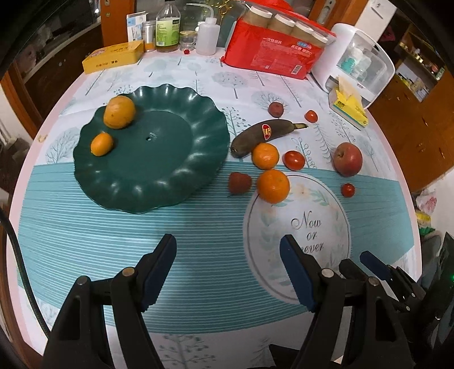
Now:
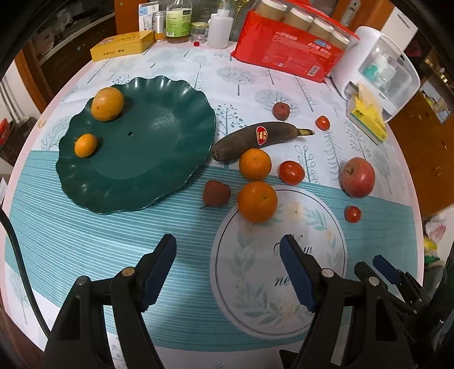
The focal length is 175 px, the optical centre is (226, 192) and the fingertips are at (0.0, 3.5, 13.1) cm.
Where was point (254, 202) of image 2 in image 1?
[272, 187]
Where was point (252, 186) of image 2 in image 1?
[267, 174]
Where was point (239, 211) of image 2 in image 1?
[259, 195]
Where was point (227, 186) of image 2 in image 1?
[248, 176]
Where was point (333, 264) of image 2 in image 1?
[339, 233]
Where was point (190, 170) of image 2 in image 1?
[216, 164]
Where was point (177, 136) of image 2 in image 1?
[192, 138]
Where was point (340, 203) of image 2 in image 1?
[336, 182]
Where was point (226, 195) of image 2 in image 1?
[247, 184]
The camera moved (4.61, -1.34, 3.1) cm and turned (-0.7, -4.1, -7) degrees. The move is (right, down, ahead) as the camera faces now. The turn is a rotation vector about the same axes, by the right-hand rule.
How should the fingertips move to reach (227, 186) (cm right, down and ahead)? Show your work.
Same point in image 1: (248, 176)
Lens distortion: small
Corrected for the turn = (248, 176) rotated by (0.7, 4.1, 7) degrees = (263, 177)
Disparity in x = 263 - 227 = 36 px
Pixels from centre = 263 - 226 = 37 px
Depth = (focal length * move right - pixels from centre * move ahead) / disparity = (175 * 4.61 - 37 * 3.1) / 36 = (806.75 - 114.7) / 36 = 692.05 / 36 = 19.2 cm
Right of the camera = (x - centre x) * depth / focal length = (227 - 226) * 19.2 / 175 = 0.1 cm
Down from the camera = (y - centre y) * depth / focal length = (186 - 192) * 19.2 / 175 = -0.7 cm
Offset = (right, down, depth) - fingertips = (0.1, -0.7, 19.2) - (0.0, 3.5, 13.1) = (0.1, -4.2, 6.1) cm
Between the fingers? no
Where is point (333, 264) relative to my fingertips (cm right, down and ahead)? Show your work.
Same point in image 1: (339, 233)
Lens distortion: too large to triangulate
Depth by eye ≈ 20.0 cm
Right of the camera ≈ 15.4 cm
Down from the camera ≈ 10.2 cm
Offset = (right, down, depth) - fingertips = (15.4, 10.2, 20.0) - (0.0, 3.5, 13.1) = (15.4, 6.7, 6.9) cm
Between the fingers? no
